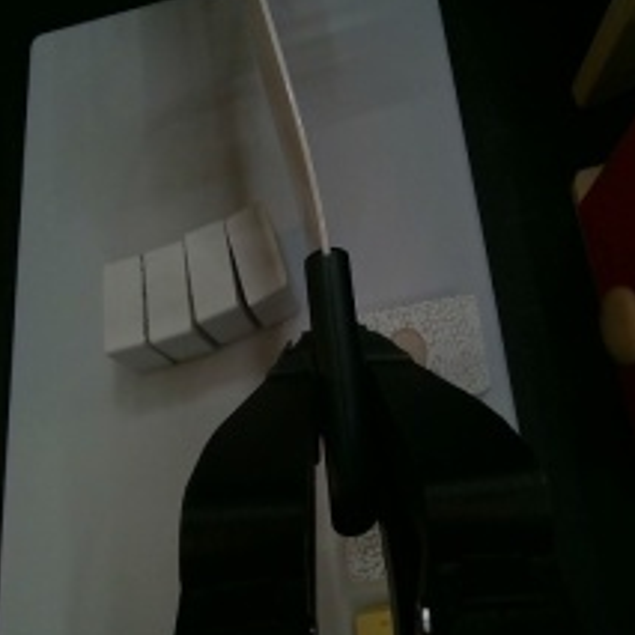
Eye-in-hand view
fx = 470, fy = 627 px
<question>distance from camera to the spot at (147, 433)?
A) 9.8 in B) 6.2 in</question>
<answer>A)</answer>
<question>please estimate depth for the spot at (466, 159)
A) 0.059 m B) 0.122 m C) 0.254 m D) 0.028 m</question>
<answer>C)</answer>
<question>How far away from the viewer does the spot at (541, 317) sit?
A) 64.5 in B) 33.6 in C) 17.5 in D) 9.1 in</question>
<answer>D)</answer>
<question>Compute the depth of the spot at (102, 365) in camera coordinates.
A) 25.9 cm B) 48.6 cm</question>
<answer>A)</answer>
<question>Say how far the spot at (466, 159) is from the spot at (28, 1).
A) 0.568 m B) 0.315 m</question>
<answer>B)</answer>
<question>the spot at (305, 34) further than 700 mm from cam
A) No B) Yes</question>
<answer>A)</answer>
